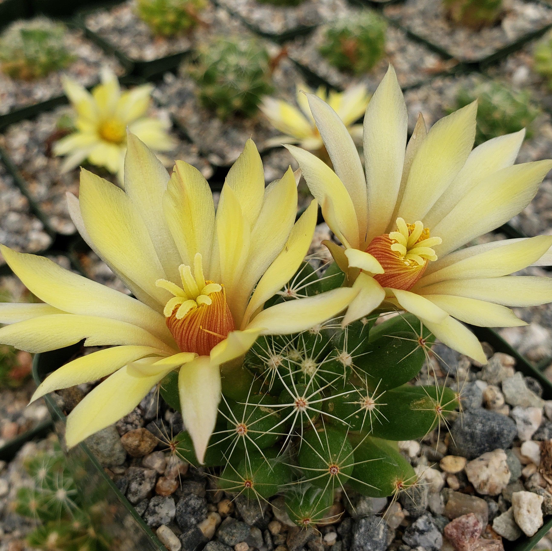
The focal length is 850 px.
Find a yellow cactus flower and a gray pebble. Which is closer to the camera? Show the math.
Yellow cactus flower: pixel (110, 124), depth ≈ 25.3 cm
Gray pebble: pixel (482, 433), depth ≈ 15.8 cm
Comparison: 15.8 < 25.3
Closer: gray pebble
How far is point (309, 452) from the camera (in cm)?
13.4
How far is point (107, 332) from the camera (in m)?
0.12
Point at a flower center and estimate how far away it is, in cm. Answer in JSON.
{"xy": [197, 311], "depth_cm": 12.2}
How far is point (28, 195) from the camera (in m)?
0.25
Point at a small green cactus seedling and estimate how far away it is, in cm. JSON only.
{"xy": [324, 410], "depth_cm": 13.8}
